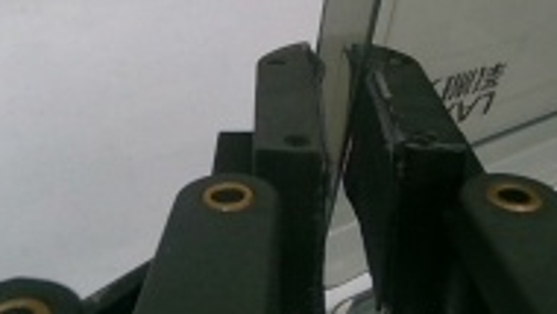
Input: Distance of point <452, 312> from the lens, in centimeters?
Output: Close to 8.1 cm.
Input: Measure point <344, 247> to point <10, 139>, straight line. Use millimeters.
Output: ~110 mm
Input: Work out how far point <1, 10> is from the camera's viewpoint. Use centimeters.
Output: I'd estimate 21.0 cm.
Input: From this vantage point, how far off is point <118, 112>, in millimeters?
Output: It's 194 mm away.
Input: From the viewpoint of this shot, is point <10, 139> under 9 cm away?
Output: No
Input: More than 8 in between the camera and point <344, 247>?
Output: No
